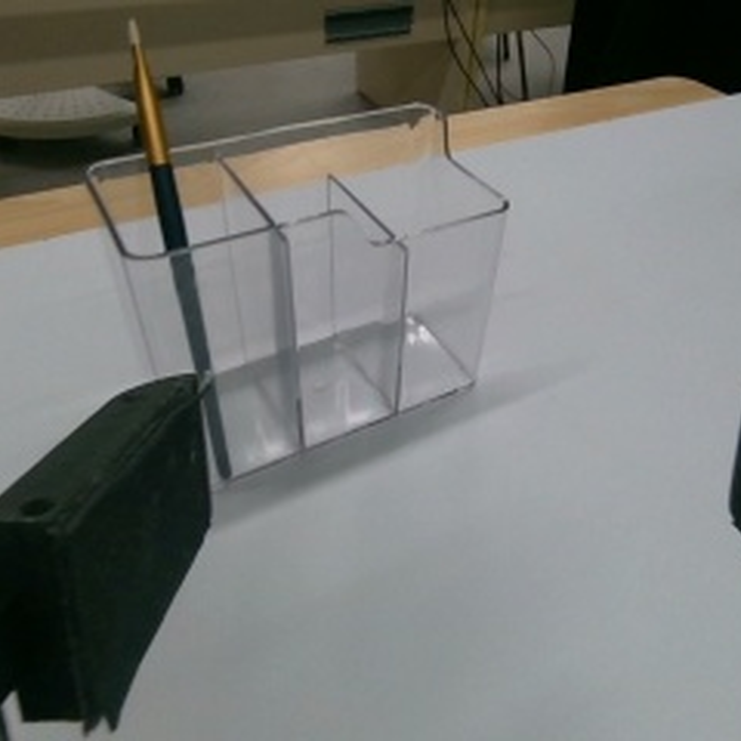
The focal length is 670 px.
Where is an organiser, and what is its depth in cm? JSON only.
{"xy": [325, 282], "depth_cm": 20.8}
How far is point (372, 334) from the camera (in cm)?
23.4
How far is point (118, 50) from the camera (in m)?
1.225
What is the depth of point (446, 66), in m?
1.664
